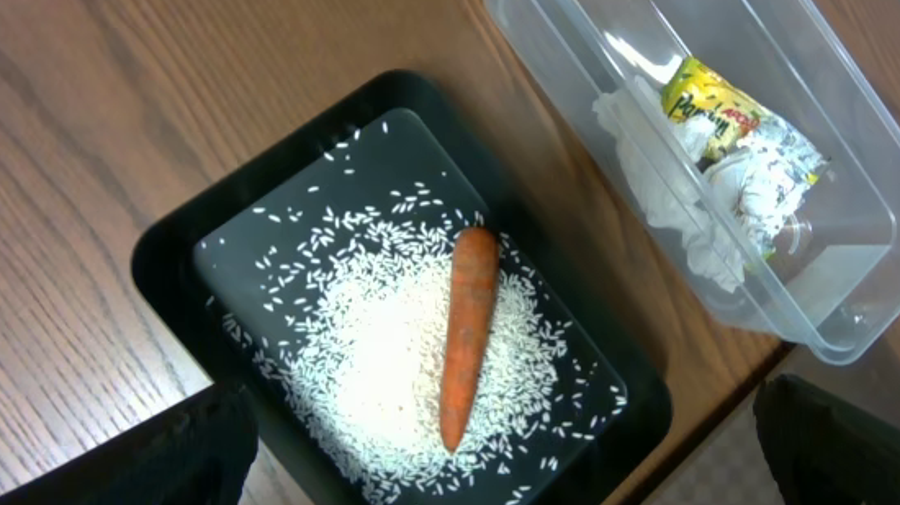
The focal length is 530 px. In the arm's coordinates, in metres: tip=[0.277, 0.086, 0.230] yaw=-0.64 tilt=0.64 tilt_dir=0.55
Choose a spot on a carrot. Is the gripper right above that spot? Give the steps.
Carrot: at (475, 257)
Spot straight below the gripper: (397, 321)
Offset right in the image ≈ 0.042 m
Offset up in the image ≈ 0.039 m
Image right, in the arm's axes = (cos(yaw), sin(yaw)) = (cos(-0.64), sin(-0.64)) = (0.802, -0.597)
Image up, in the arm's axes = (-sin(yaw), cos(yaw)) = (0.597, 0.802)
Move = offset right × image right + offset up × image up = 0.042 × (0.802, -0.597) + 0.039 × (0.597, 0.802) = (0.057, 0.006) m
New position = tip + move = (0.277, 0.086) + (0.057, 0.006) = (0.334, 0.092) m
Length of the move = √(0.057² + 0.006²) = 0.057 m
Lined up (within 0.02 m)? 0.057 ≥ 0.02, so no
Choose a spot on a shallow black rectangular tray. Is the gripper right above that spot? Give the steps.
Shallow black rectangular tray: at (599, 463)
Spot straight below the gripper: (397, 321)
Offset right in the image ≈ 0.128 m
Offset up in the image ≈ -0.089 m
Image right, in the arm's axes = (cos(yaw), sin(yaw)) = (cos(-0.64), sin(-0.64)) = (0.802, -0.597)
Image up, in the arm's axes = (-sin(yaw), cos(yaw)) = (0.597, 0.802)
Move = offset right × image right + offset up × image up = 0.128 × (0.802, -0.597) + (-0.089) × (0.597, 0.802) = (0.050, -0.148) m
New position = tip + move = (0.277, 0.086) + (0.050, -0.148) = (0.327, -0.062) m
Length of the move = √(0.050² + (-0.148)²) = 0.156 m
Lined up (within 0.02 m)? 0.156 ≥ 0.02, so no
